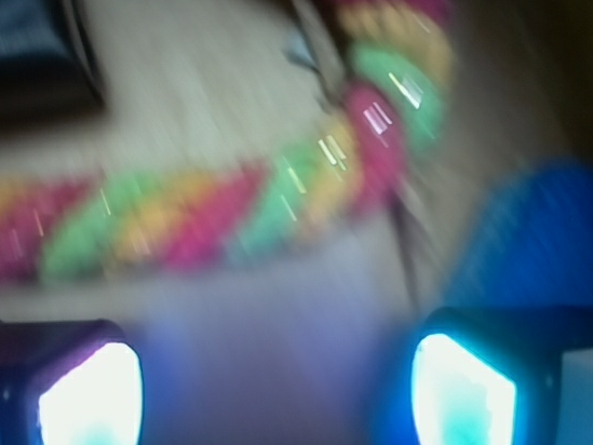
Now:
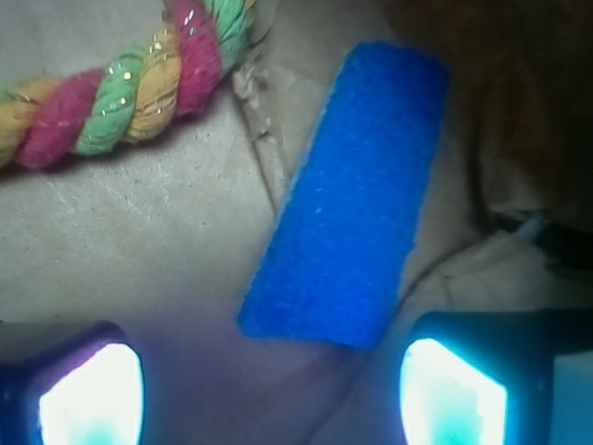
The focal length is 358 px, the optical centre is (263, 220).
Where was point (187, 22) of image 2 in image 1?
moved
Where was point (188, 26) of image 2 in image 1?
moved
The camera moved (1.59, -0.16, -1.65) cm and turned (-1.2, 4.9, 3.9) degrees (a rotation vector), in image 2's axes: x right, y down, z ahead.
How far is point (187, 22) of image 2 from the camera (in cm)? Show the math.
Same point in image 1: it moved, so can't triangulate
Depth by eye ≈ 8.0 cm
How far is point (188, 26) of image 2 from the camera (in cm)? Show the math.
Same point in image 1: it moved, so can't triangulate
Depth by eye ≈ 8.0 cm
